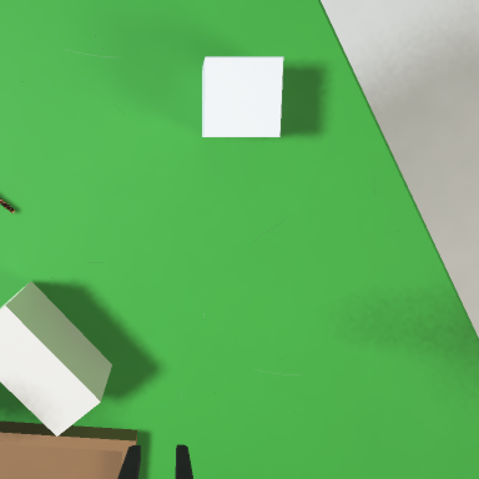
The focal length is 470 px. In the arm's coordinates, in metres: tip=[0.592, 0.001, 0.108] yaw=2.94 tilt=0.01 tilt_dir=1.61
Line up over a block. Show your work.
Block: pixel (41, 358)
Spot straight below the gripper: (170, 305)
Error right in the picture ≈ -0.065 m
Error up in the picture ≈ -0.013 m
Picture right, in the arm's axes = (cos(yaw), sin(yaw)) = (cos(2.94), sin(2.94)) = (-0.980, 0.200)
Picture up, in the arm's axes = (-sin(yaw), cos(yaw)) = (-0.200, -0.980)
Move = error right × picture right + error up × picture up = -0.065 × (-0.980, 0.200) + (-0.013) × (-0.200, -0.980) = (0.066, 0.000) m
Target = tip + move = (0.592, 0.001) + (0.066, 0.000) = (0.658, 0.001) m
Distance to move = √(0.066² + 0.000²) = 0.066 m
Lined up before moving (within 0.02 m)? 0.066 ≥ 0.02, so no
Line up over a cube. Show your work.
Cube: pixel (242, 96)
Spot straight below the gripper: (170, 305)
Error right in the picture ≈ 0.037 m
Error up in the picture ≈ 0.116 m
Picture right, in the arm's axes = (cos(yaw), sin(yaw)) = (cos(2.94), sin(2.94)) = (-0.980, 0.200)
Picture up, in the arm's axes = (-sin(yaw), cos(yaw)) = (-0.200, -0.980)
Move = error right × picture right + error up × picture up = 0.037 × (-0.980, 0.200) + 0.116 × (-0.200, -0.980) = (-0.059, -0.106) m
Target = tip + move = (0.592, 0.001) + (-0.059, -0.106) = (0.533, -0.105) m
Distance to move = √((-0.059)² + (-0.106)²) = 0.121 m
Lined up before moving (within 0.02 m)? 0.121 ≥ 0.02, so no
